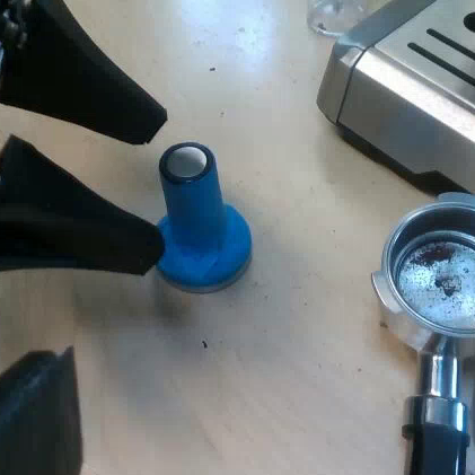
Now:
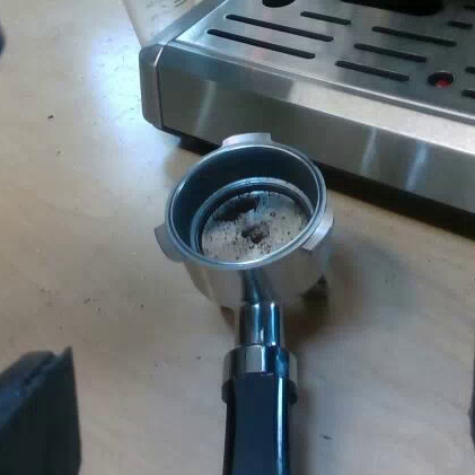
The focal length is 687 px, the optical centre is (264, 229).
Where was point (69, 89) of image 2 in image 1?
[230, 41]
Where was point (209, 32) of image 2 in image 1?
[409, 45]
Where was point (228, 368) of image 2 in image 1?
[411, 412]
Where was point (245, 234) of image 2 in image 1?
[438, 283]
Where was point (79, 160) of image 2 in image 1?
[242, 128]
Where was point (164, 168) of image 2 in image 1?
[326, 159]
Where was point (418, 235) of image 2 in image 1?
out of view
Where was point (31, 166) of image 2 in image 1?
[194, 122]
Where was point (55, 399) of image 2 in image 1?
on the gripper
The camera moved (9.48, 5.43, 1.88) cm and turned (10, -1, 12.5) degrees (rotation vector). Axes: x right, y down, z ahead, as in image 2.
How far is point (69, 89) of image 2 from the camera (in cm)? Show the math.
In image 1: (230, 41)
Lens distortion: small
Without the rotation = (230, 41) rotated by (-10, 1, -12.5) degrees = (217, 174)
Shift in x = 217 - 69 = 148 px
Pixels from centre = 217 - 264 = -47 px
Depth = (focal length * move right - pixels from centre * move ahead) / shift = (687 * 9.48 - (-47) * 1.88) / 148 = (6512.76 - (-88.36)) / 148 = 6601.12 / 148 = 44.6 cm
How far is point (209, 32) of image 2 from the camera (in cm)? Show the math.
In image 1: (409, 45)
Lens distortion: small
Without the rotation = (409, 45) rotated by (-10, 1, -12.5) degrees = (387, 141)
Shift in x = 387 - 209 = 178 px
Pixels from centre = 387 - 264 = 123 px
Depth = (focal length * move right - pixels from centre * move ahead) / shift = (687 * 9.48 - 123 * 1.88) / 178 = (6512.76 - 231.24) / 178 = 6281.52 / 178 = 35.3 cm
